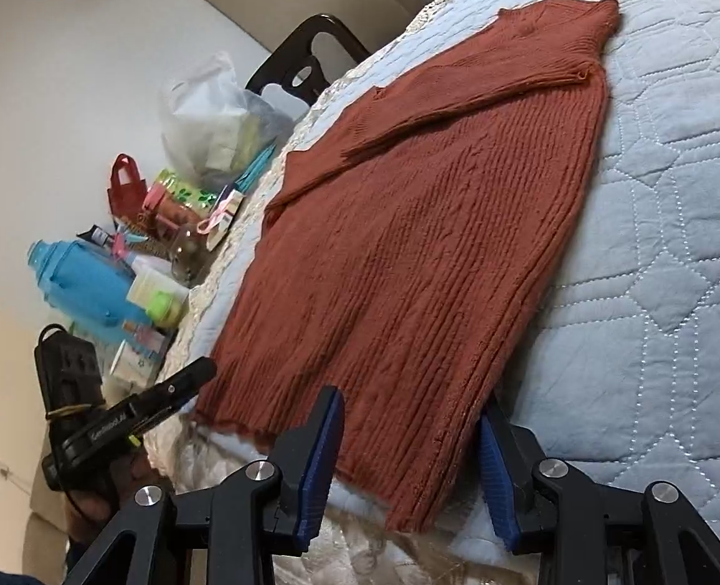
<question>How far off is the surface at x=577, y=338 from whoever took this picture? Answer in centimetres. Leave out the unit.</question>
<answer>10.6</answer>
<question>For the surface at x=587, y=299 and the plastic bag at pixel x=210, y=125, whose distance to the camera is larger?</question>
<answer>plastic bag at pixel x=210, y=125</answer>
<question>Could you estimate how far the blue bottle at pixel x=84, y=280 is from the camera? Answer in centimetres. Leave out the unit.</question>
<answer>64.5</answer>
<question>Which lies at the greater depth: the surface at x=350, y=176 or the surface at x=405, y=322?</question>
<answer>surface at x=350, y=176</answer>
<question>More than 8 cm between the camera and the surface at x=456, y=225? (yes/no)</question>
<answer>Yes.</answer>
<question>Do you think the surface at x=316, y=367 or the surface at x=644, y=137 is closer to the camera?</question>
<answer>surface at x=644, y=137</answer>
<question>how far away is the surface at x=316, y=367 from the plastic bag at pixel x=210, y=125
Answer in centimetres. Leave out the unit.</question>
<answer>95.5</answer>
